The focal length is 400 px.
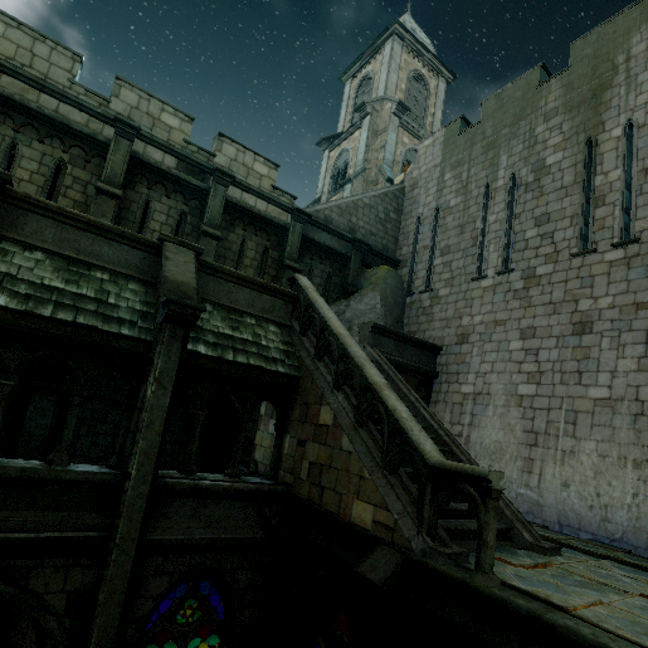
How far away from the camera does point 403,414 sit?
6385 millimetres

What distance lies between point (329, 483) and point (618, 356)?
736cm

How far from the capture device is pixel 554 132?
42.5 feet

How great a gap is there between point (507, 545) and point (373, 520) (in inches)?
95.4

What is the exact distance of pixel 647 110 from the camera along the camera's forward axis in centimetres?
1083

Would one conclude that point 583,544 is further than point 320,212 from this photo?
No

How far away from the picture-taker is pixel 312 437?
26.6 feet

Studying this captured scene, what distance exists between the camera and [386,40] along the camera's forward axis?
26566 millimetres

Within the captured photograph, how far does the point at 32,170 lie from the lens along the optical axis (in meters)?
10.6

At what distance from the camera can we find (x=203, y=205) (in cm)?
1299

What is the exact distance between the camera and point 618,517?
26.1ft

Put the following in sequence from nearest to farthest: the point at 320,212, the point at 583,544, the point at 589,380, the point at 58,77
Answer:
the point at 583,544 < the point at 589,380 < the point at 58,77 < the point at 320,212

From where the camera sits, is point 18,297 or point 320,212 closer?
point 18,297

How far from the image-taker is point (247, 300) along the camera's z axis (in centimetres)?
1002

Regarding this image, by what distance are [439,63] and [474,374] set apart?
24466 mm

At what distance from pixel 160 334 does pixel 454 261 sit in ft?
36.3

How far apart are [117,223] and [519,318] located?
11787 millimetres

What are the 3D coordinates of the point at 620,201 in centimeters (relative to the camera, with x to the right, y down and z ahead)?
(767, -311, 1063)

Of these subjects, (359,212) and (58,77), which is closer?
(58,77)

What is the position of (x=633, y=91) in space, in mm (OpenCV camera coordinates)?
(8312, -6194, 11290)

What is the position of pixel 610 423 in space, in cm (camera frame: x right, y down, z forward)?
(640, 224, 879)

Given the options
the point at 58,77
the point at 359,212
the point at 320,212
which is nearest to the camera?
the point at 58,77

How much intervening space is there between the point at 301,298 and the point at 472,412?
6085 mm
